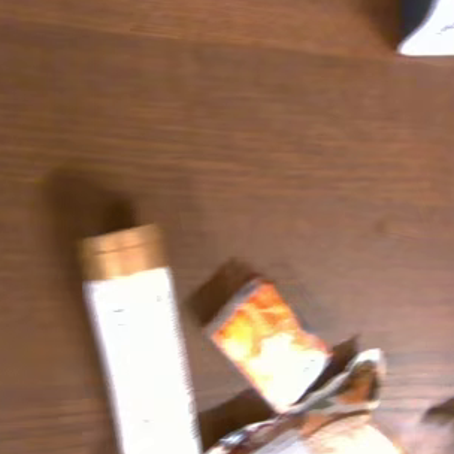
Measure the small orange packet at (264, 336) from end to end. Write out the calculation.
True span: about 7.9 cm
Endpoints: (230, 299), (309, 386)
Apparent span = sqrt((309 - 230)^2 + (386 - 299)^2) = 118 px
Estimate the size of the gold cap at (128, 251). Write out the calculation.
True span: about 4.5 cm
Endpoints: (83, 262), (160, 245)
Apparent span = sqrt((160 - 83)^2 + (262 - 245)^2) = 79 px
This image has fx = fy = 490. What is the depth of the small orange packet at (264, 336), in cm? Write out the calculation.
Distance = focal length * true span / apparent span = 490 * 7.9 / 118 = 32.8 cm
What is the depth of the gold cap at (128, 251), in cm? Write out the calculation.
Distance = focal length * true span / apparent span = 490 * 4.5 / 79 = 27.9 cm
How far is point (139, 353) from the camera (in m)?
0.283
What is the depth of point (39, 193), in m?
0.310
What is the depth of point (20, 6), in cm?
30.5
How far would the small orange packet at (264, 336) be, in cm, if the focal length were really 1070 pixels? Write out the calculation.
Distance = focal length * true span / apparent span = 1070 * 7.9 / 118 = 71.6 cm
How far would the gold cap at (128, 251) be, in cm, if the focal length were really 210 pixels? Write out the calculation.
Distance = focal length * true span / apparent span = 210 * 4.5 / 79 = 12.0 cm
